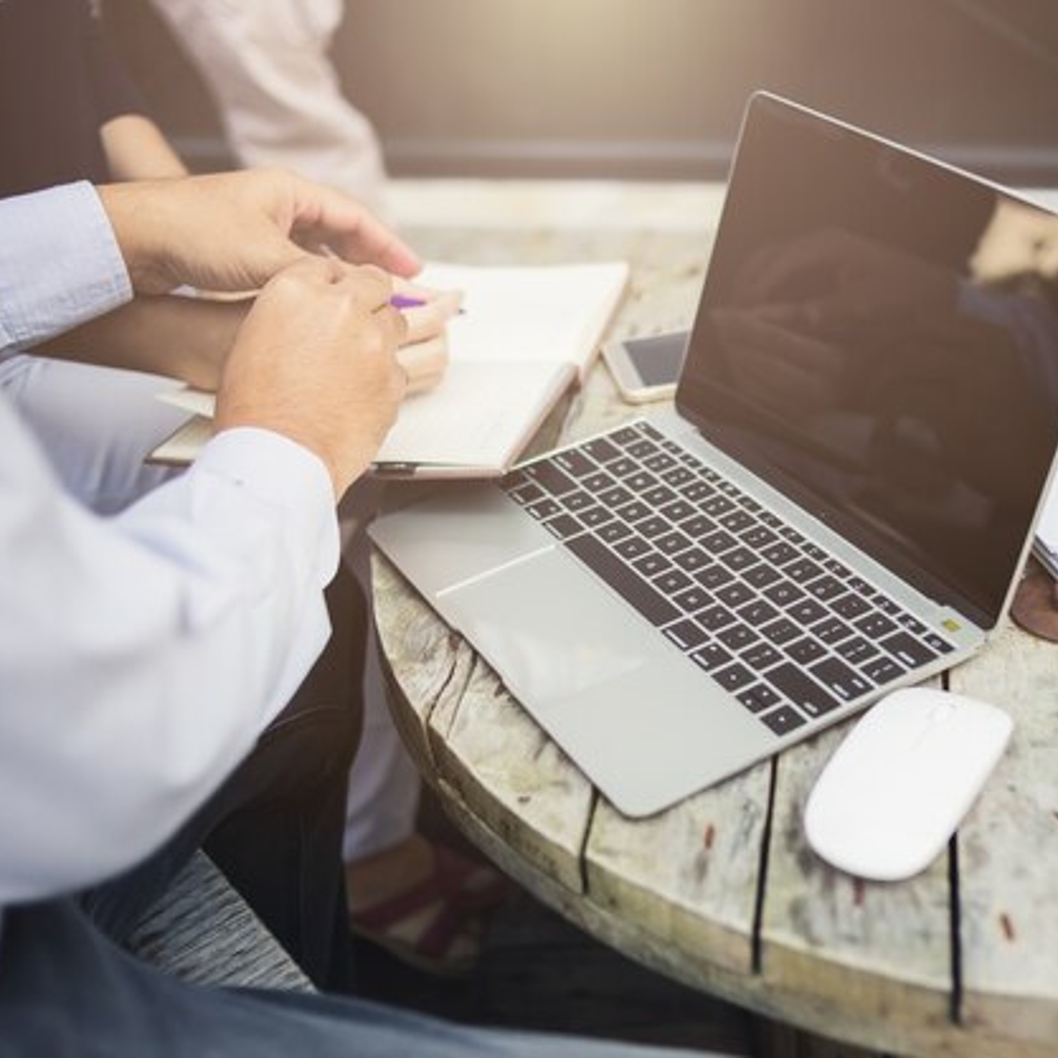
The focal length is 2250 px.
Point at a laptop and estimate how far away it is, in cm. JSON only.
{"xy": [787, 470], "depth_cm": 113.1}
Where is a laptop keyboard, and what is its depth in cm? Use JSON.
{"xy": [721, 574], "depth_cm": 107.3}
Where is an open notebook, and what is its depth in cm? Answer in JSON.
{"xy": [480, 374], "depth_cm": 122.0}
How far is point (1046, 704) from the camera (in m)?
0.998
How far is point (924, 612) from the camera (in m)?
1.039
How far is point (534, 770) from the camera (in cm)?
97.8
